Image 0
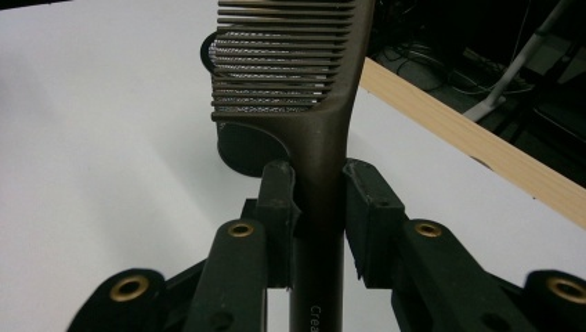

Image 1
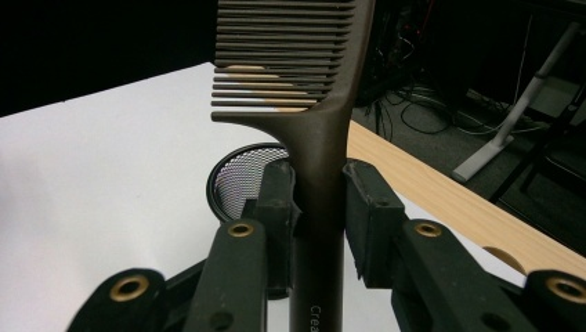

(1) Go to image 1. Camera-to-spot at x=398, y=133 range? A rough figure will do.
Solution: 59 inches
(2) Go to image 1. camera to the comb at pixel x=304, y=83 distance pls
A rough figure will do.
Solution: 3 inches
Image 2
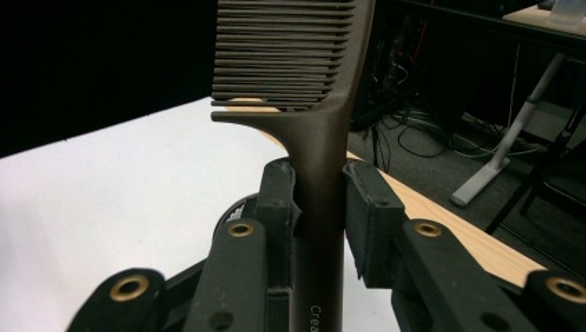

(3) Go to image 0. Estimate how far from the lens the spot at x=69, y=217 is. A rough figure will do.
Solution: 9 inches
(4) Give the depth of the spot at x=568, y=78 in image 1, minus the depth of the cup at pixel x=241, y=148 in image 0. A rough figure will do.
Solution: 35 inches
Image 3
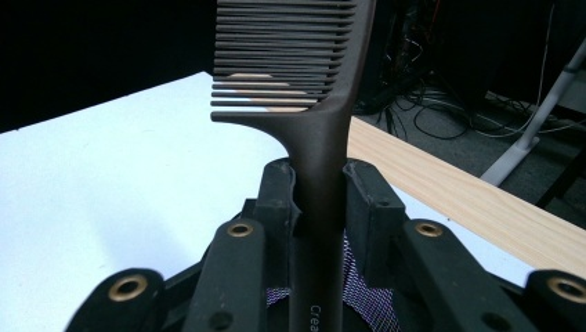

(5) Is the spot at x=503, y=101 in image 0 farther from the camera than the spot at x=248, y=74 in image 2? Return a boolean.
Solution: True
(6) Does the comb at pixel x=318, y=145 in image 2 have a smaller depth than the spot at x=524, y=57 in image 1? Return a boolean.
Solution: True
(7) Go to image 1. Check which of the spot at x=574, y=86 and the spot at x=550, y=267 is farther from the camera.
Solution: The spot at x=574, y=86
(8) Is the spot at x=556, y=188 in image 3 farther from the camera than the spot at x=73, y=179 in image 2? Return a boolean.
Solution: True
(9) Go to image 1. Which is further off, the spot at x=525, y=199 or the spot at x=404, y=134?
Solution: The spot at x=404, y=134
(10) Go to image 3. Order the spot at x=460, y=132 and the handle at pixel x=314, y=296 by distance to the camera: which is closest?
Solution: The handle at pixel x=314, y=296
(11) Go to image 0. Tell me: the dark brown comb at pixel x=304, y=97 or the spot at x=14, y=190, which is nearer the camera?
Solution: The dark brown comb at pixel x=304, y=97
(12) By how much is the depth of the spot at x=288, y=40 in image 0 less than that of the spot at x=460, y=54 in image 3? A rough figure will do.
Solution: 54 inches
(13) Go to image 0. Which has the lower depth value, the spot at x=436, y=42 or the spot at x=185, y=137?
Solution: The spot at x=185, y=137
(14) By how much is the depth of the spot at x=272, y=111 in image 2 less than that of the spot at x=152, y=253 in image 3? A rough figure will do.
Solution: 6 inches
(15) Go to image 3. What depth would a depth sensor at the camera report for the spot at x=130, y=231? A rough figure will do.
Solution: 10 inches
